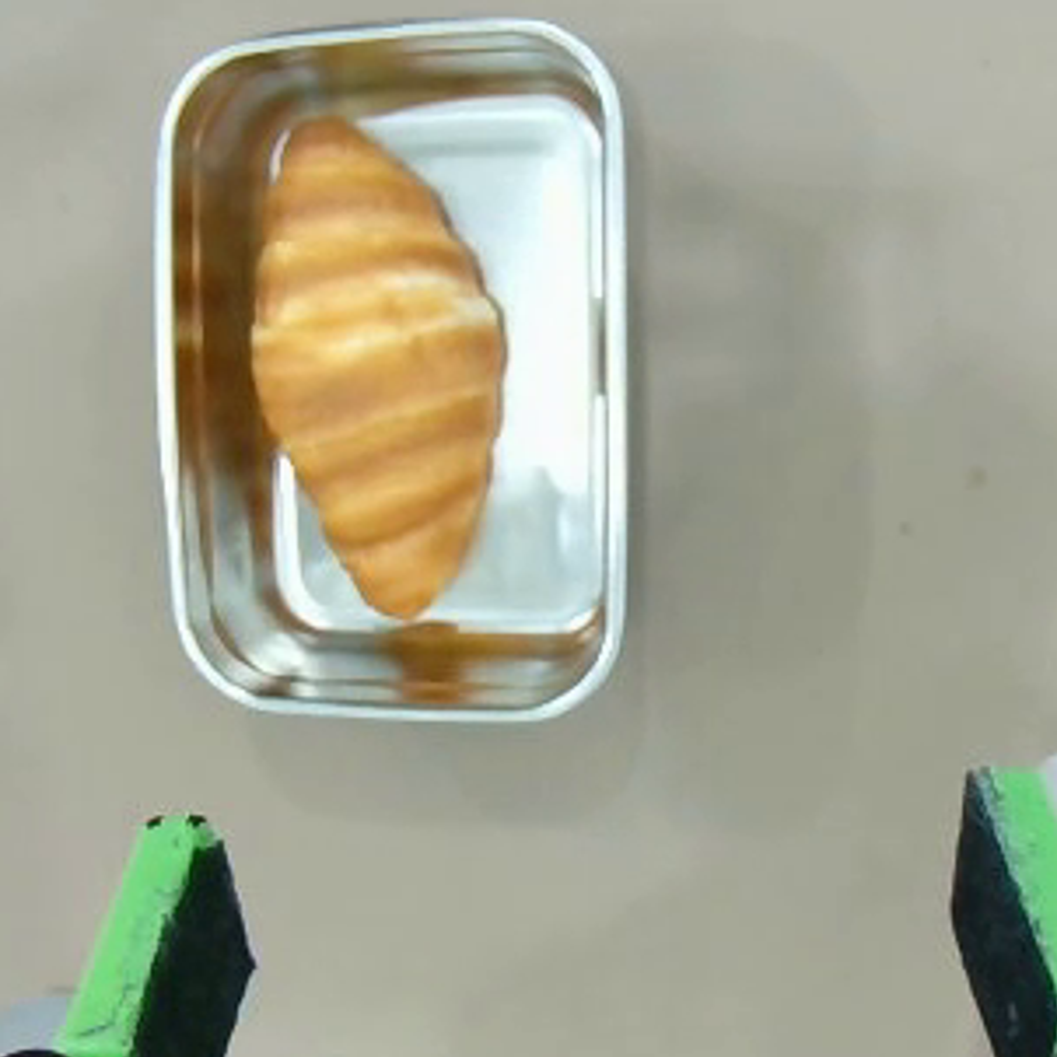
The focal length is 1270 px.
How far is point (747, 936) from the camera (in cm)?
40.2
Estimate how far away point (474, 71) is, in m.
0.347
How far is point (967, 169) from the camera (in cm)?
35.4
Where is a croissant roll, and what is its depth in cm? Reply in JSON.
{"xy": [372, 313], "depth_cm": 33.6}
